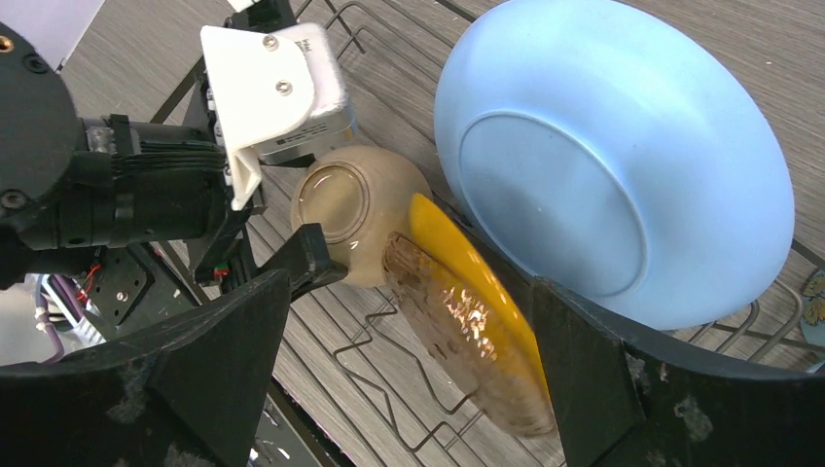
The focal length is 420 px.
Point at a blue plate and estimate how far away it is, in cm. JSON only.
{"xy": [614, 164], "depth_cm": 16.5}
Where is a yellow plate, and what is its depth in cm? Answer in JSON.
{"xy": [437, 235], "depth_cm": 22.9}
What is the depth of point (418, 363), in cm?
34.5
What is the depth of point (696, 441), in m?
0.063
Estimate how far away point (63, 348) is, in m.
0.474
